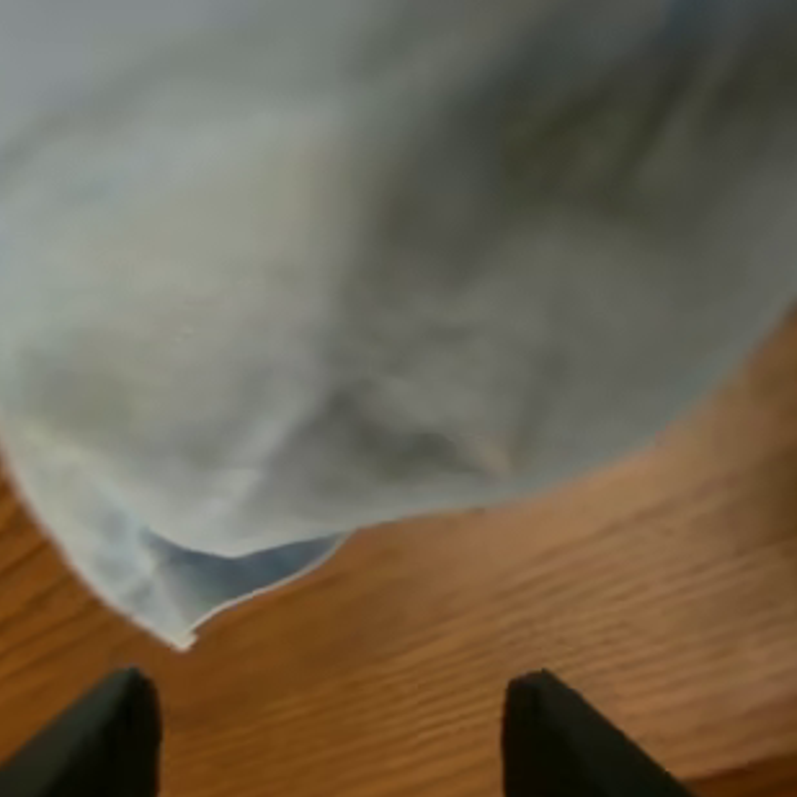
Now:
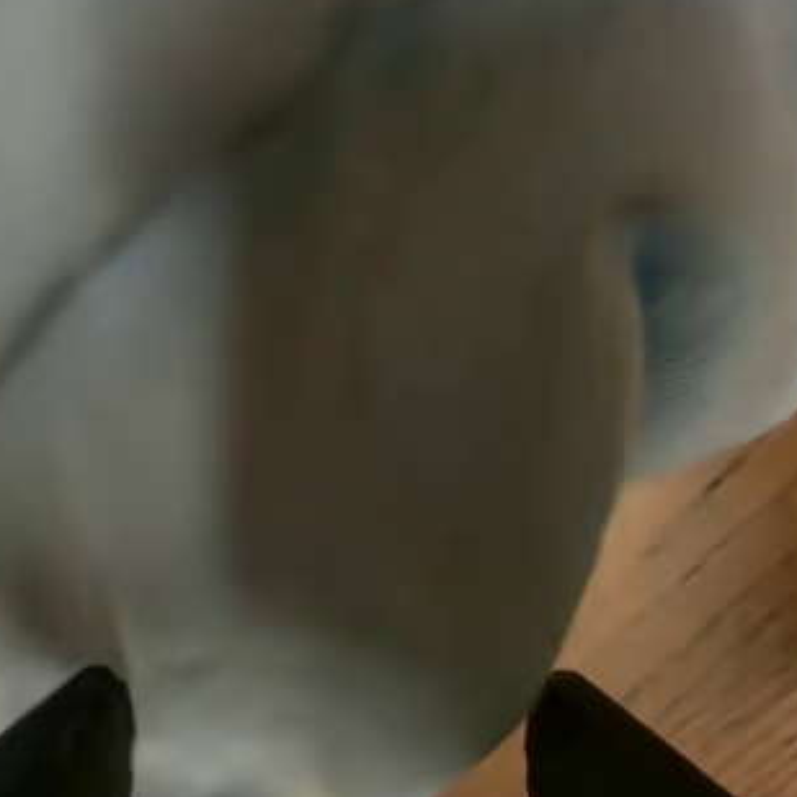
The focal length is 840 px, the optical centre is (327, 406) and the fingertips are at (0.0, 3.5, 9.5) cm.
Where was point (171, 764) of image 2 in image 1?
[401, 398]
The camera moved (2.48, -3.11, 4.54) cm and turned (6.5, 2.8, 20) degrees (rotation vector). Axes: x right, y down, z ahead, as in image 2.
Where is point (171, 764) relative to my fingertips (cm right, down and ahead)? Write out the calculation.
In image 1: (401, 398)
Lens distortion: small
With the camera's turn undone = (401, 398) rotated by (-6.5, -2.8, -20) degrees = (370, 474)
Disparity in y = 474 − 764 = -290 px
Pixels from centre = 474 − 406 = 68 px
Depth = (focal length × move down − pixels from centre × move ahead) / disparity = (840 × (-3.11) − 68 × 4.54) / (-290) = (-2612.4 − 308.72) / (-290) = -2921.12 / (-290) = 10.1 cm
Right of the camera = (x − centre x) × depth / focal length = (171 − 327) × 10.1 / 840 = -1.9 cm
Down from the camera = (y − centre y) × depth / focal length = (764 − 406) × 10.1 / 840 = 4.3 cm
From the fingertips = (right, down, depth) − fingertips = (-1.9, 4.3, 10.1) − (0.0, 3.5, 9.5) = (-1.9, 0.8, 0.6) cm
Between the fingers? maybe
